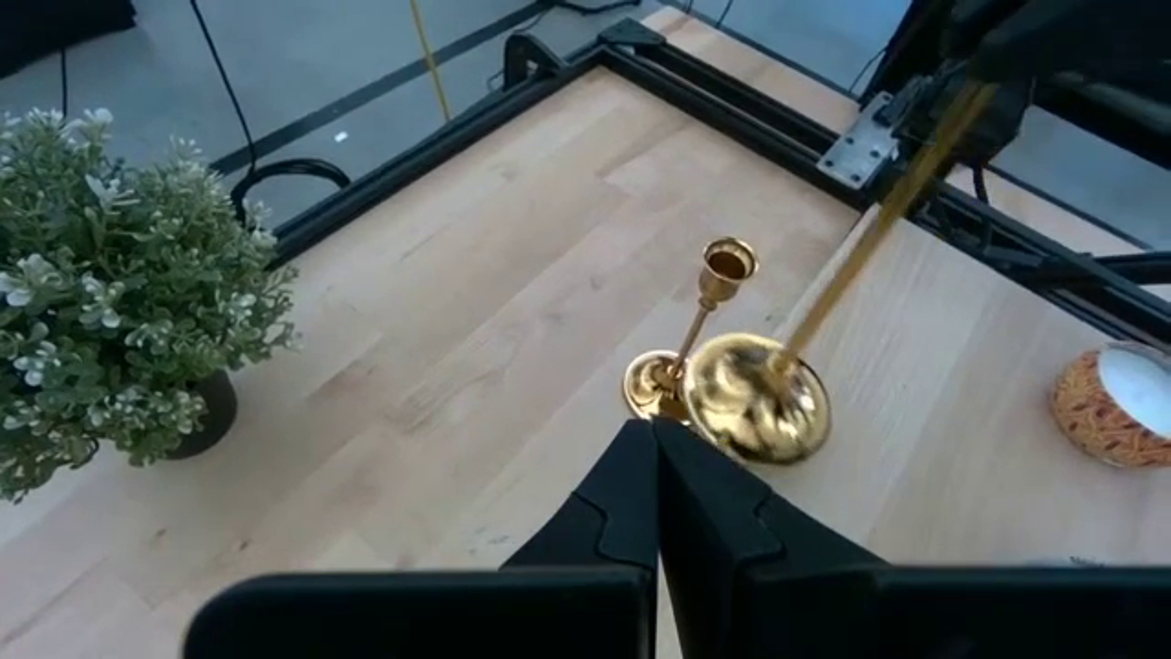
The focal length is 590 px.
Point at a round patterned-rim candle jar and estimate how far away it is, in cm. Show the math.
Pixel: (1111, 390)
Edge pixels: (1110, 345), (1110, 462)
Apparent size = 462 − 345 = 117 px
Actual size ≈ 6.0 cm
Depth = focal length × actual size ÷ apparent size = 590 × 6.0 ÷ 117 = 30.3 cm
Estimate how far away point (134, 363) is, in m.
0.26
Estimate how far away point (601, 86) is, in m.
0.68
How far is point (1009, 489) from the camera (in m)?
0.29
